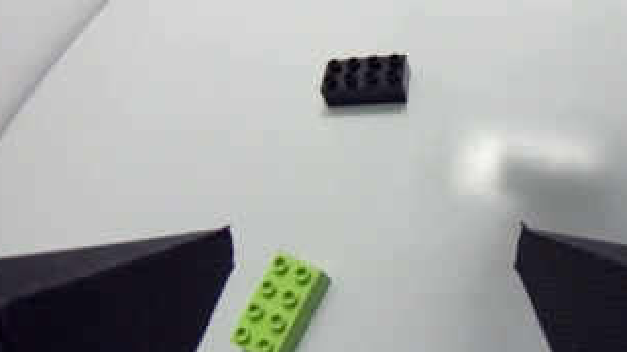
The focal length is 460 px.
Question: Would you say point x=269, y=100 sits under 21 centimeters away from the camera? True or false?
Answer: false

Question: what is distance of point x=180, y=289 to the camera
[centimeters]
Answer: Roughly 8.9 centimeters from the viewpoint.

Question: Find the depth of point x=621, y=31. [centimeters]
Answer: The camera is 29.1 centimeters from point x=621, y=31.

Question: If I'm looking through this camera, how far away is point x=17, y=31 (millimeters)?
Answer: Somewhere near 532 millimeters.

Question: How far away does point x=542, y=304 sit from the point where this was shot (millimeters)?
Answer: Looks like 92 millimeters.

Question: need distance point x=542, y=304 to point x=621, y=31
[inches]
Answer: About 12.2 inches, straight-line.

